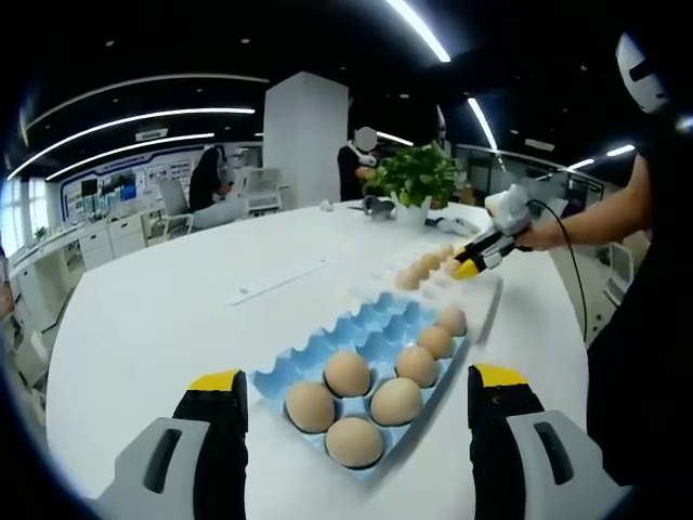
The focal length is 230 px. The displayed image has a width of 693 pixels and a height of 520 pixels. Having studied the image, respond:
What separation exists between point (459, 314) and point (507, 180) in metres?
5.06

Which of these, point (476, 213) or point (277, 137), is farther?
point (277, 137)

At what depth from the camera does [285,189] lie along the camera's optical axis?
10.010ft

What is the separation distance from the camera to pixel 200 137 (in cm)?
355.7

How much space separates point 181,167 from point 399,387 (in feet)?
18.02

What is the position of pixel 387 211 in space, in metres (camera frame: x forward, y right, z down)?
(0.984, 0.149, -0.230)

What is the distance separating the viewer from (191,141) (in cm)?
348.4

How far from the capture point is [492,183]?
13.187 feet

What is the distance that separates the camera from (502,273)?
500mm

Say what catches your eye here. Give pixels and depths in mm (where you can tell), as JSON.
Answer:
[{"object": "white tray", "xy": [491, 307]}, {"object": "large white table", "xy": [164, 326], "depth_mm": 268}, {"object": "potted plant", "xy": [418, 173], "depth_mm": 766}, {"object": "blue egg tray", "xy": [357, 326], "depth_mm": 284}, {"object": "flat white strip", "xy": [276, 280], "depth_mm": 440}]

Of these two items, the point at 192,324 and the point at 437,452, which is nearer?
the point at 437,452

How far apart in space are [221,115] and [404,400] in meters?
5.54

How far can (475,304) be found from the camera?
1.054ft

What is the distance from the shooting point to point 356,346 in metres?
0.24

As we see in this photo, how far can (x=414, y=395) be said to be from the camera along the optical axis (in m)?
0.16

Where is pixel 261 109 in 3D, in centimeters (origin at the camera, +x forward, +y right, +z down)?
(359.4, -185.0, -310.9)

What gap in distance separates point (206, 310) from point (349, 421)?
30.9 centimetres

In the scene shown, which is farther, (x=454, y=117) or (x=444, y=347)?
(x=454, y=117)
